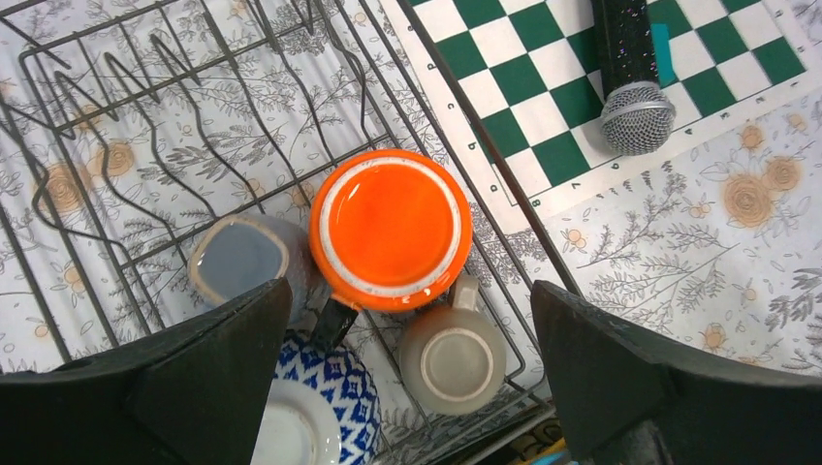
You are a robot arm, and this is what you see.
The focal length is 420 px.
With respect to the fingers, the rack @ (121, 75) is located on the left.
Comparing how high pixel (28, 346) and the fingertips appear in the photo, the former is lower.
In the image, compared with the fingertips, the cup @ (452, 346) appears lower.
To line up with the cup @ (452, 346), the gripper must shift right.
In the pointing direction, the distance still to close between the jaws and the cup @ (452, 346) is 0.02 m.
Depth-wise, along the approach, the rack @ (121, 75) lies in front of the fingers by 0.22 m.
